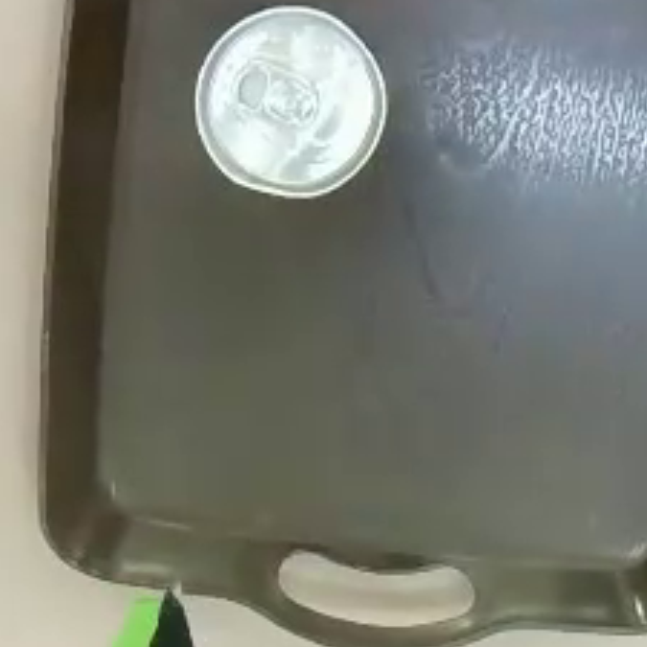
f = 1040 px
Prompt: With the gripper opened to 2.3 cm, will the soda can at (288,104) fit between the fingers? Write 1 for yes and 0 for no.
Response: 0

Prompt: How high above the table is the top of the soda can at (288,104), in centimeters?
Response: 12.3 cm

